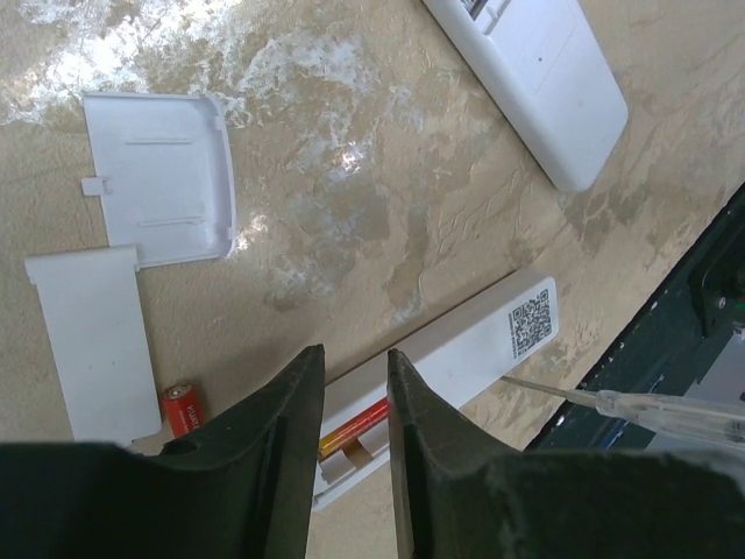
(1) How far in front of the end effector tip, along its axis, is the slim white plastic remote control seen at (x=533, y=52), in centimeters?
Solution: Estimated 11.0 centimeters.
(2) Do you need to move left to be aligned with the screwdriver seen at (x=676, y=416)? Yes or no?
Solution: No.
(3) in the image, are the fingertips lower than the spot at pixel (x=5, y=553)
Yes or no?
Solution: No.
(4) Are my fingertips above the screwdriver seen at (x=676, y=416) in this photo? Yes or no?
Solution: Yes.
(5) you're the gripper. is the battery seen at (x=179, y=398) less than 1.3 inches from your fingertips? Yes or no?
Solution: No.
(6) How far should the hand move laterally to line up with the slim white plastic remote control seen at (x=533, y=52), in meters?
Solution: Probably 0.071 meters right.
